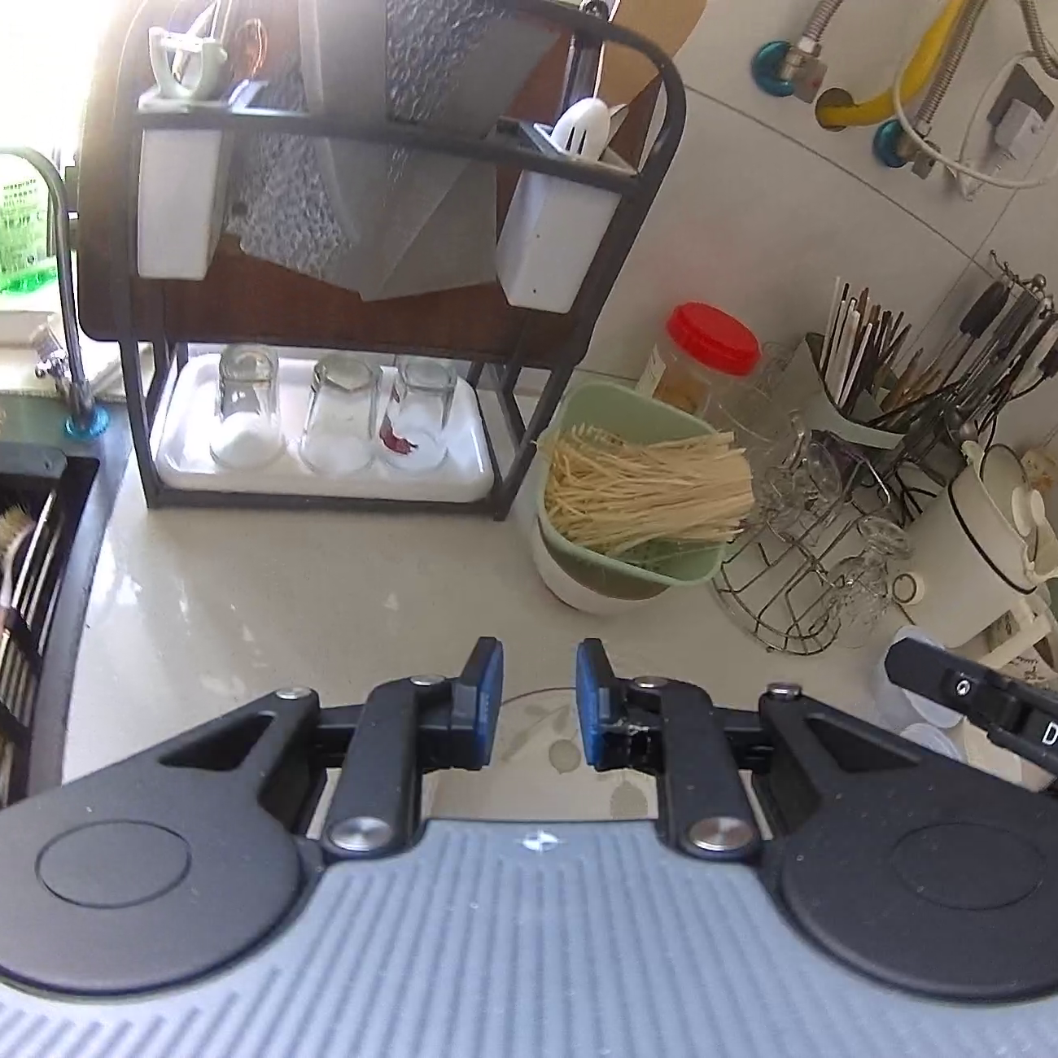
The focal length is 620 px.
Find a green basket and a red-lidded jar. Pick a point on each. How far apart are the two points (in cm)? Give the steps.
Green basket: at (605, 405), depth ≈ 44.6 cm
Red-lidded jar: at (708, 351), depth ≈ 51.9 cm
Offset in the image plane ≈ 12.0 cm
Depth offset = 51.9 − 44.6 = 7.3 cm
Distance = √(offset in the image plane² + depth offset²) = √(12.0² + 7.3²) = 14.0 cm
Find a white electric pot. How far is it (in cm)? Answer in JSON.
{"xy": [984, 541], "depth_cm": 53.9}
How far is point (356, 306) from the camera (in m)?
0.422
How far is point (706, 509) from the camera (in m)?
0.405
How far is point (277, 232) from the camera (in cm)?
29.8
